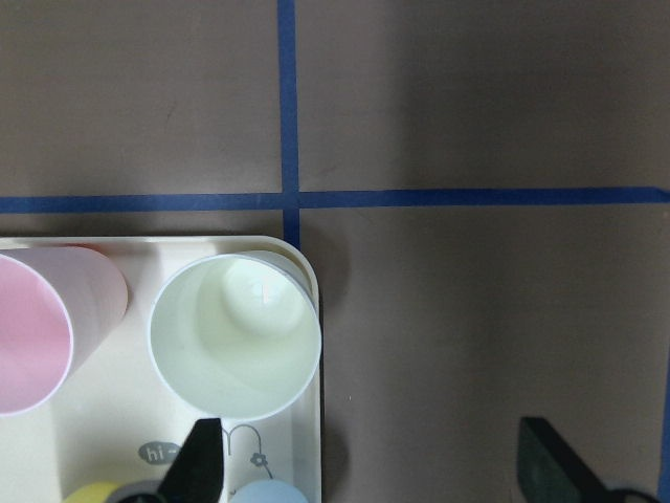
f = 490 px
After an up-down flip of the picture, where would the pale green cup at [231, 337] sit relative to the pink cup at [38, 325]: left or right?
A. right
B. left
A.

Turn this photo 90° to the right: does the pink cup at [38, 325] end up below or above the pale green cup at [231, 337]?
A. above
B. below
A.

